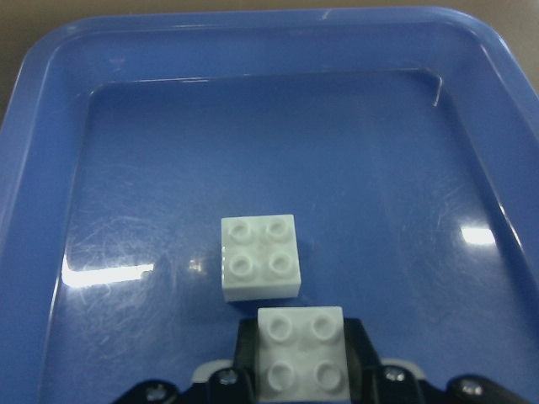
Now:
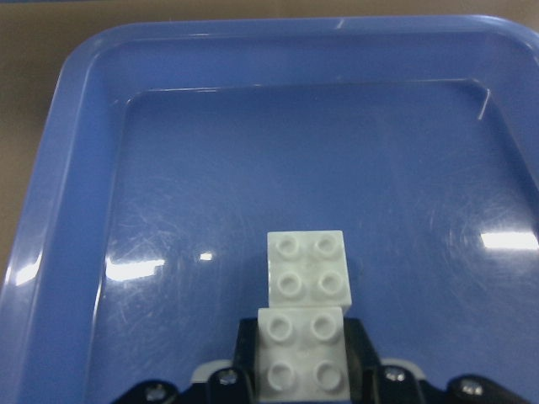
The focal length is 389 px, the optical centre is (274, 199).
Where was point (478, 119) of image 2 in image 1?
[434, 106]
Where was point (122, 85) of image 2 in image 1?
[85, 77]
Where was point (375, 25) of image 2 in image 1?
[329, 17]
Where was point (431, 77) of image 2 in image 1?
[387, 67]
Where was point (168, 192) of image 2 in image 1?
[128, 180]
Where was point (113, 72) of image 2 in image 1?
[74, 65]
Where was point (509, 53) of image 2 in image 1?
[459, 42]
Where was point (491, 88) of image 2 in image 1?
[443, 77]
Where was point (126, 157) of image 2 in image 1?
[89, 147]
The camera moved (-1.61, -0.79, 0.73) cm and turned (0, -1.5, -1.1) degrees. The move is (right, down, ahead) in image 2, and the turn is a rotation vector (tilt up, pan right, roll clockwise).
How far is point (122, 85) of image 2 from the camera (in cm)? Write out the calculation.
In image 1: (85, 77)
Lens distortion: small
Corrected for the turn = (85, 77) rotated by (0, 1.5, 1.1) degrees = (100, 75)
Shift in x = 100 - 122 = -22 px
Pixels from centre = 100 - 274 = -174 px
Depth = (focal length * move right - pixels from centre * move ahead) / shift = (389 * (-1.61) - (-174) * 0.73) / (-22) = (-626.29 - (-127.02)) / (-22) = -499.27 / (-22) = 22.7 cm
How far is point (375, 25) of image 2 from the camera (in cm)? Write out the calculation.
In image 1: (329, 17)
Lens distortion: small
Corrected for the turn = (329, 17) rotated by (0, 1.5, 1.1) degrees = (343, 17)
Shift in x = 343 - 375 = -32 px
Pixels from centre = 343 - 274 = 69 px
Depth = (focal length * move right - pixels from centre * move ahead) / shift = (389 * (-1.61) - 69 * 0.73) / (-32) = (-626.29 - 50.37) / (-32) = -676.66 / (-32) = 21.1 cm
